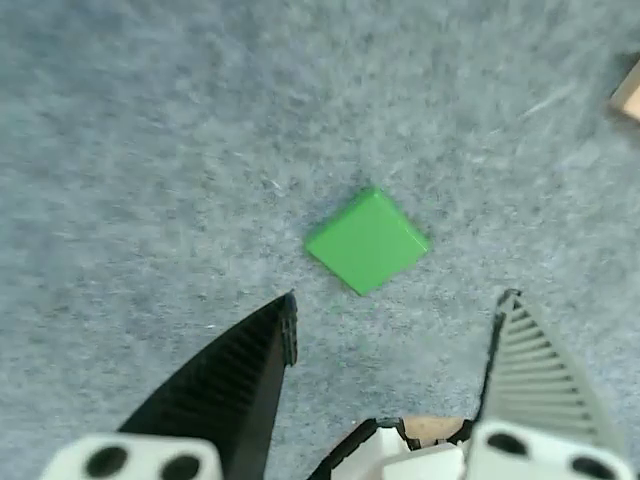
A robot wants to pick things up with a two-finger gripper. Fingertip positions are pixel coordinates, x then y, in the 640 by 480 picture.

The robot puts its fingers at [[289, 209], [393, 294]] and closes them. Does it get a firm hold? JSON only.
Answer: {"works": true}

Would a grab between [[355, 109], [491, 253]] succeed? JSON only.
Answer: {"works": false, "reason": "misses"}

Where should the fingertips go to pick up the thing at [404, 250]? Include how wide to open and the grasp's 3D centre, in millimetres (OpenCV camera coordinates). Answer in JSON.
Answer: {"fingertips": [[312, 279], [427, 191]], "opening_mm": 59, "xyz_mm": [19, -1, 178]}

